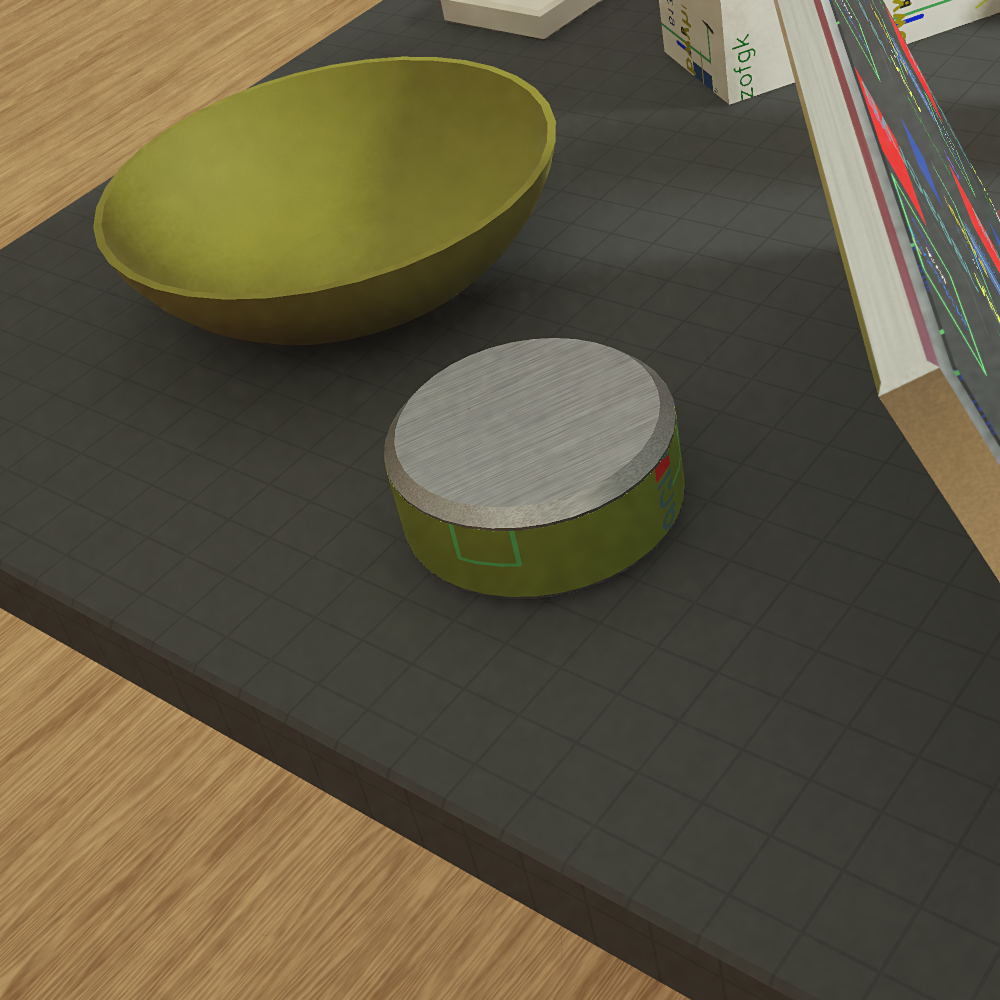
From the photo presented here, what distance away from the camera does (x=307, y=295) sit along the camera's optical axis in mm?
476

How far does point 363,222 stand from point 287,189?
0.120 feet

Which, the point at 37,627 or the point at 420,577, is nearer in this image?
the point at 420,577

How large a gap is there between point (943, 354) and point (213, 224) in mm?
441

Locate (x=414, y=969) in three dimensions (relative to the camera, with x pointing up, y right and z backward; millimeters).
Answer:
(-386, -70, -1230)

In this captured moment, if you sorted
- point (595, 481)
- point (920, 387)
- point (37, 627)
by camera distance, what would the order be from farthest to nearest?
point (37, 627)
point (595, 481)
point (920, 387)

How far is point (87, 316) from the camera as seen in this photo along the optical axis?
0.58 metres

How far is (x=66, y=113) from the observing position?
266.3 cm

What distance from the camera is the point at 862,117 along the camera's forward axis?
0.771ft

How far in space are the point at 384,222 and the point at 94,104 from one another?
226.8 centimetres

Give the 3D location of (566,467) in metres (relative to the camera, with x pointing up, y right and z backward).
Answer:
(0.009, 0.018, -0.409)

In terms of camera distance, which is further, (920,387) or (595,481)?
(595,481)

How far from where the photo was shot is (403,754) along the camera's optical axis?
1.273 feet

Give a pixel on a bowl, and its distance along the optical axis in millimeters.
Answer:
[330, 198], 604 millimeters

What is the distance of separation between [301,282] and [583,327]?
0.12 meters

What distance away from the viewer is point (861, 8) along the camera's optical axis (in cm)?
34.4

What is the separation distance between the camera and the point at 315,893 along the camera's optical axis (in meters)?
1.30

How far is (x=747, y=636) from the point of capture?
1.305ft
